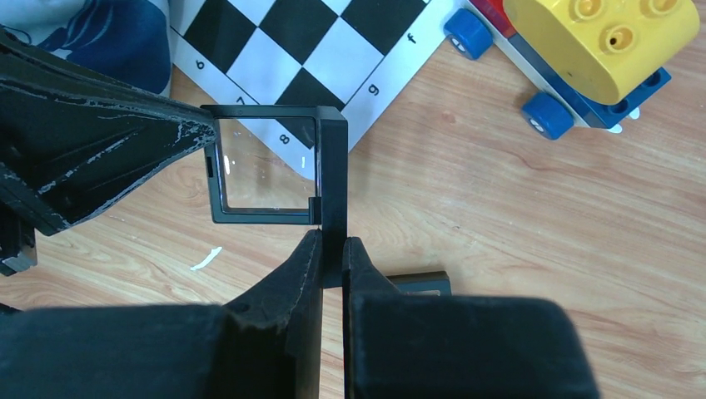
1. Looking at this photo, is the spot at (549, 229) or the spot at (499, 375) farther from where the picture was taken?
The spot at (549, 229).
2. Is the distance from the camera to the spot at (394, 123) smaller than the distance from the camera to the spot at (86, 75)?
No.
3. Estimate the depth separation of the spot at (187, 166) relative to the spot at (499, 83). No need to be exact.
0.04 m.
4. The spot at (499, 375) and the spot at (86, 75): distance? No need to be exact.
0.18 m.
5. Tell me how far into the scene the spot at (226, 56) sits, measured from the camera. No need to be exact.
0.23 m.
